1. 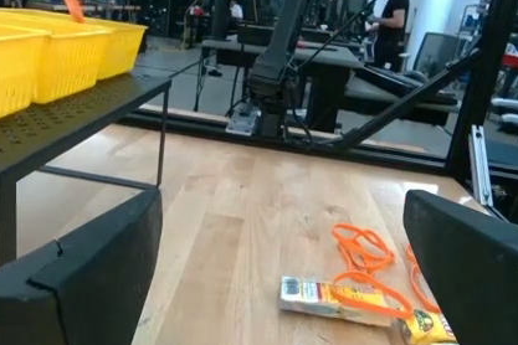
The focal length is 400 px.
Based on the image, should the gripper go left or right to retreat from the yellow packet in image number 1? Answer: Left
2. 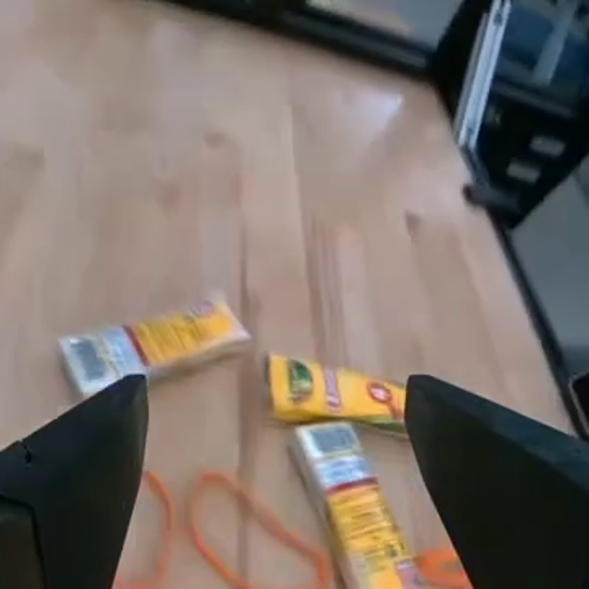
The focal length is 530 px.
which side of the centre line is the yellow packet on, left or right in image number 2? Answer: Left
